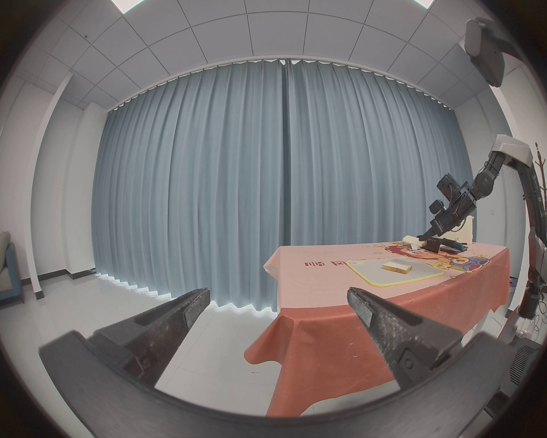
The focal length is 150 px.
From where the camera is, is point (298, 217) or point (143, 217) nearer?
point (298, 217)

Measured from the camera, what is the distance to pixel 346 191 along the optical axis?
125.3 cm

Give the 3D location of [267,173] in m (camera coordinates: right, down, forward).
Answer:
(-0.050, -0.398, 1.266)

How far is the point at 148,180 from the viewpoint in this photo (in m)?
1.340

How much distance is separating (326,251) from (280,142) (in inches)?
41.33

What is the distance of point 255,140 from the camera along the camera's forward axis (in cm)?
127.5

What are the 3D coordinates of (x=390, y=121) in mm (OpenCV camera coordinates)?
(1332, -1109, 1200)

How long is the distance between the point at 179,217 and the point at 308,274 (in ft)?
4.625

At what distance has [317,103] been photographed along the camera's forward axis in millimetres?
1255

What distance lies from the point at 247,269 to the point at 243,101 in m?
1.679

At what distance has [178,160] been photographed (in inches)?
52.11

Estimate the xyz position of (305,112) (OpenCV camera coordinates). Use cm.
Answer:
(32.4, -104.7, 124.9)

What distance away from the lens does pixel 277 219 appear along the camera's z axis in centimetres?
123.0

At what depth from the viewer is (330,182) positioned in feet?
4.177

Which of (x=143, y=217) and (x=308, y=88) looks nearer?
(x=308, y=88)

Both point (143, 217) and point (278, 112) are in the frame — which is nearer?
point (278, 112)

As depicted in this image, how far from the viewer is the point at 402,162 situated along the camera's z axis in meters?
1.188

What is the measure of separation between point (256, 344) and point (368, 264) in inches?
15.35

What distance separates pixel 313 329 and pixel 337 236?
3.815 ft

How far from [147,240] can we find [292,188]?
1.672m

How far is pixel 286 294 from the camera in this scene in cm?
27.4
